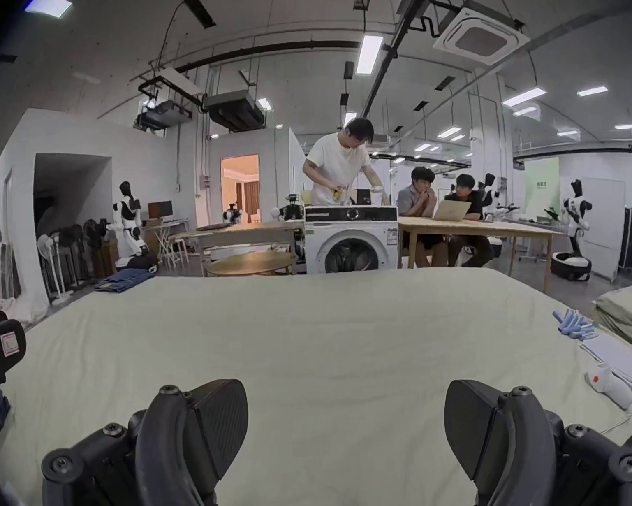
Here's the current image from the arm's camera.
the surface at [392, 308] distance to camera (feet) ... 2
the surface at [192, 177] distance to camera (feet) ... 18
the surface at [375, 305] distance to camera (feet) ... 2
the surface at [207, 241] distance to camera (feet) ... 5
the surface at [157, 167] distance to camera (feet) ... 16
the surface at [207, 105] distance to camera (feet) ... 14
